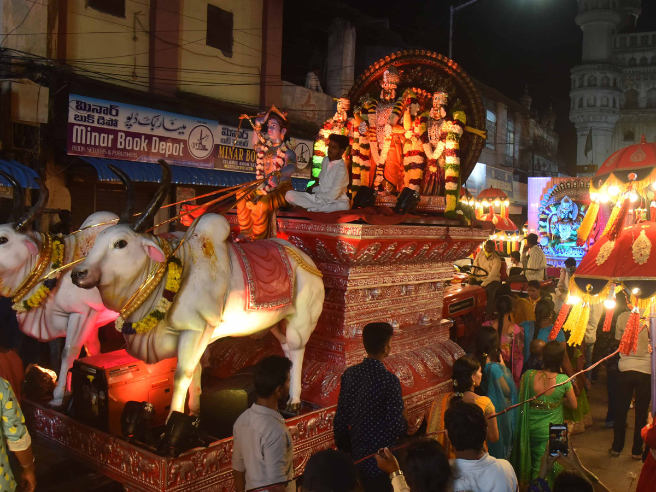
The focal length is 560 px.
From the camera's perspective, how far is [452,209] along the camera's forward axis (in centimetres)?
702

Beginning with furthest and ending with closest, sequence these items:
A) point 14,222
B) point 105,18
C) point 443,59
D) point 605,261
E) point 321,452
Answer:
point 105,18 > point 443,59 > point 14,222 > point 605,261 > point 321,452

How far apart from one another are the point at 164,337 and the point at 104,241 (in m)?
0.88

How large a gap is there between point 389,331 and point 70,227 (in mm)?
5817

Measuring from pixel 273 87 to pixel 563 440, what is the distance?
42.8ft

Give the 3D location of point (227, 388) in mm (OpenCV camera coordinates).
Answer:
(-811, 1149, 4531)

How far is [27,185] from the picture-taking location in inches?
347

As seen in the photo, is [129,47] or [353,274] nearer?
[353,274]

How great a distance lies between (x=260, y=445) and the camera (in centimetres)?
306

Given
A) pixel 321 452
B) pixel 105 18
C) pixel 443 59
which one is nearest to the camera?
pixel 321 452

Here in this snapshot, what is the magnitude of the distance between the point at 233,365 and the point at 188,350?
1.67 meters

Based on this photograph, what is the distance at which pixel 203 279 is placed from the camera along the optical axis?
432 centimetres

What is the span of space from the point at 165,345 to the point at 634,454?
490cm

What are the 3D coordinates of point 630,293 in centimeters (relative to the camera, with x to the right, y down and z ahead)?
(229, 36, 428)

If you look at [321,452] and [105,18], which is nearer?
[321,452]

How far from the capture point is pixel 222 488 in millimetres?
3967

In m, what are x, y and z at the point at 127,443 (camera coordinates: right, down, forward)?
(-1.40, 1.37, 3.92)

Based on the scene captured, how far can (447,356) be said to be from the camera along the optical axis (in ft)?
22.0

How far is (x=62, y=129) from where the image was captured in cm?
1028

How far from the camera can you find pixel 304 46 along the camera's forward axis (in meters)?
18.2

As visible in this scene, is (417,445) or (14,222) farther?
(14,222)

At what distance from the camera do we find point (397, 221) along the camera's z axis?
5699 mm

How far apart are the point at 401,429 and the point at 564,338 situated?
3.82 metres
